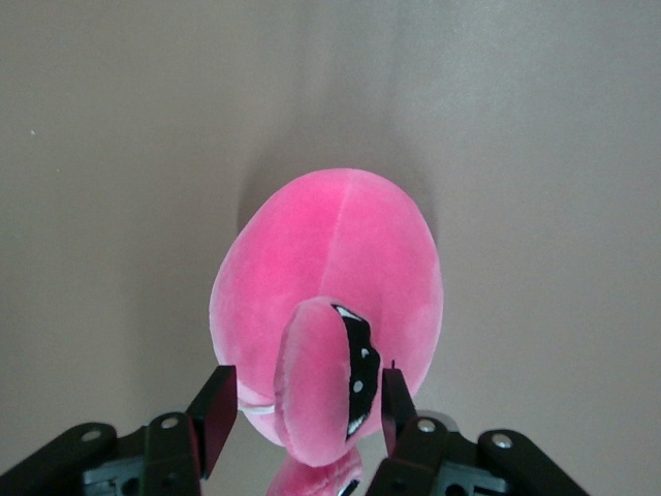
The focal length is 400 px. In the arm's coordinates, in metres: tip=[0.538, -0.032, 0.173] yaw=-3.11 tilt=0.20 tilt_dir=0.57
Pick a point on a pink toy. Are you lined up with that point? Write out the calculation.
Pink toy: pixel (331, 279)
Spot straight below the gripper: (308, 403)
Offset right in the picture ≈ 0.002 m
Offset up in the picture ≈ 0.041 m
Picture right, in the arm's axes = (cos(yaw), sin(yaw)) = (cos(-3.11), sin(-3.11)) = (-1.000, -0.032)
Picture up, in the arm's axes = (-sin(yaw), cos(yaw)) = (0.032, -1.000)
Move = offset right × picture right + offset up × picture up = 0.002 × (-1.000, -0.032) + 0.041 × (0.032, -1.000) = (-0.001, -0.041) m
Goal = tip + move = (0.538, -0.032) + (-0.001, -0.041) = (0.537, -0.073) m
Length of the move = √((-0.001)² + (-0.041)²) = 0.041 m
Lined up (within 0.02 m)? 0.041 ≥ 0.02, so no
